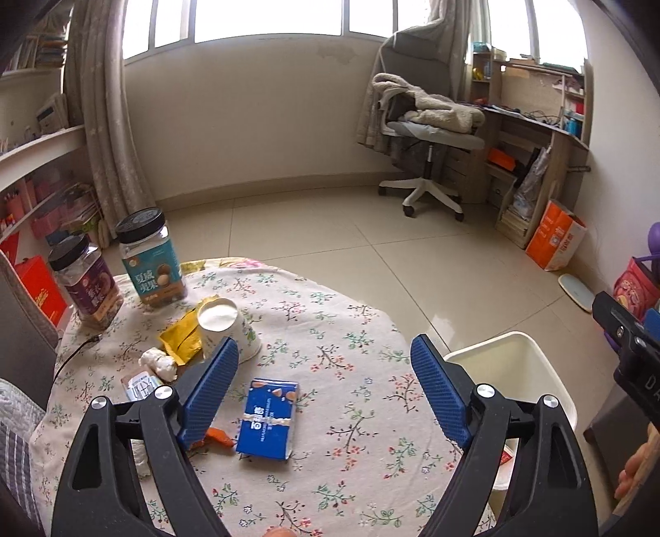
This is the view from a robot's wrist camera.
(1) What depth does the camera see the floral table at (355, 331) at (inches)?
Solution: approx. 14.3 in
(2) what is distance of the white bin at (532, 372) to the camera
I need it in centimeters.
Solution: approx. 30.9 cm
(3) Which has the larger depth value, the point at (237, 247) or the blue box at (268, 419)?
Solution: the point at (237, 247)
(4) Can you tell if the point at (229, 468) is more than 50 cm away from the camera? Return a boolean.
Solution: false
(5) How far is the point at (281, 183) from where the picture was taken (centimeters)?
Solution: approx. 153.4 cm
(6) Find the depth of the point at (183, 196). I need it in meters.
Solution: approx. 1.381 m
